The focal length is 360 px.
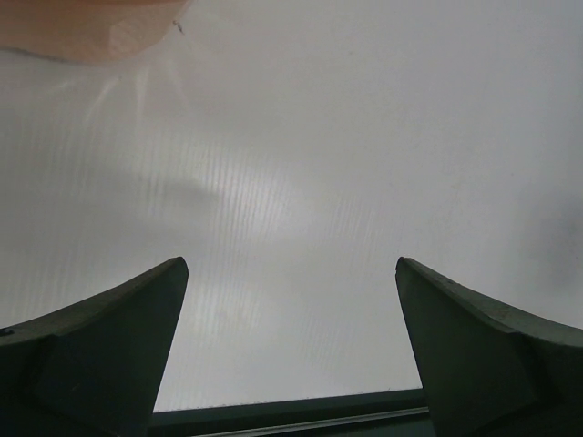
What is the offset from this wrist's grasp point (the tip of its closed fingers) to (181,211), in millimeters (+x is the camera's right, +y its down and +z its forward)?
(-71, -27, 96)

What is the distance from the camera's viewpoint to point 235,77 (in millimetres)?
244

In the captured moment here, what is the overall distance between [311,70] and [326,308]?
0.195 metres

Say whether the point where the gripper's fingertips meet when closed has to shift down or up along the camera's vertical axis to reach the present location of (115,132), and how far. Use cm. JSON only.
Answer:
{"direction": "up", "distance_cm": 7.5}

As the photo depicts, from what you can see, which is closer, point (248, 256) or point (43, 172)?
point (43, 172)

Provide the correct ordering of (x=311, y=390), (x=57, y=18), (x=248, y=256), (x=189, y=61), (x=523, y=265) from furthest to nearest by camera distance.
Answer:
(x=523, y=265) → (x=311, y=390) → (x=248, y=256) → (x=189, y=61) → (x=57, y=18)

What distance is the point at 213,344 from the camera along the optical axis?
0.275 meters

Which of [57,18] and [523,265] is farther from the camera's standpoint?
[523,265]

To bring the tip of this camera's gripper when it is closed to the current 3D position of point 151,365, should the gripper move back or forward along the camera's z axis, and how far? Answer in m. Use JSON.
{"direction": "back", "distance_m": 0.034}

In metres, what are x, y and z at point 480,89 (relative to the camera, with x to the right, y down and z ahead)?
(0.191, -0.136, 0.348)

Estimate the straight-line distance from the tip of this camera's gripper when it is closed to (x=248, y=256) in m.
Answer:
0.127

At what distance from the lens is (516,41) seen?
358 mm

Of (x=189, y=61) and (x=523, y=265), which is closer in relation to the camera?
(x=189, y=61)

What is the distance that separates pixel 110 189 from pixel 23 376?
18.1cm

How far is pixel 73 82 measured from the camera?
0.205 m

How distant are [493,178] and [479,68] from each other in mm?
114

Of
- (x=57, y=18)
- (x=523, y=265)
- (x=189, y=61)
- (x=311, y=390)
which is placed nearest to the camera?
(x=57, y=18)

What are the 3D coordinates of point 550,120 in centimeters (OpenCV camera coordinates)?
(30.7, -12.3, 40.7)

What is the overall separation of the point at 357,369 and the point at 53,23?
350mm

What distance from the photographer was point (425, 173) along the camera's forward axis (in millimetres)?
336

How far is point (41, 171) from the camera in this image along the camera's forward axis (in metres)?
0.207

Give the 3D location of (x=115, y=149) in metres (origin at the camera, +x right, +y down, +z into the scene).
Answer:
(-0.106, -0.048, 0.221)

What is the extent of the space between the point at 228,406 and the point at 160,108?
0.763 ft

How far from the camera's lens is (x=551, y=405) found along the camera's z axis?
2.39 inches

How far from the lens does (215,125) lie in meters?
0.245

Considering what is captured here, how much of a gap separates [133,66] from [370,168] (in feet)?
0.638

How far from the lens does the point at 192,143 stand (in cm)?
24.0
